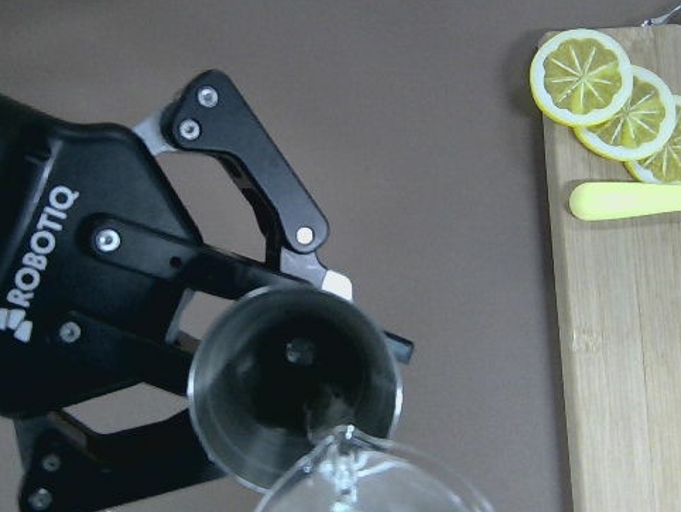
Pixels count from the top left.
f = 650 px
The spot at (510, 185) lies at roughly 408 mm from the camera.
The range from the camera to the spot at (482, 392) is 401 mm.
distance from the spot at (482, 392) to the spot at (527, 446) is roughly 41 mm
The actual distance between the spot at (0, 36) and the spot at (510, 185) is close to 336 mm.
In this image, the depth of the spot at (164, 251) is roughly 152 mm.
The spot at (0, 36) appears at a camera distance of 403 mm.
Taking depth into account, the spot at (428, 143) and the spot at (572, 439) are 195 mm apart.
